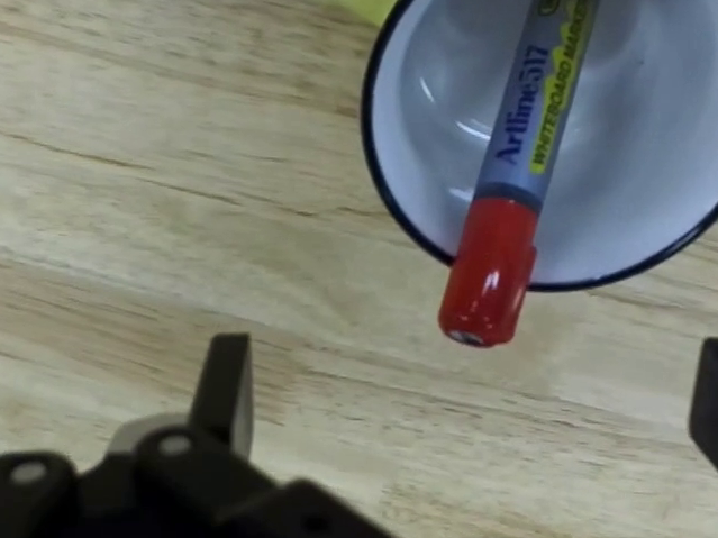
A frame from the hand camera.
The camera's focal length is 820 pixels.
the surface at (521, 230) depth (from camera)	207 millimeters
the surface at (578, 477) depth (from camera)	368 millimeters
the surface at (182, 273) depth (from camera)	332 millimeters
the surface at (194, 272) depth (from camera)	332 millimeters
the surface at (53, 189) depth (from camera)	318 millimeters
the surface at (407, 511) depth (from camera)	387 millimeters
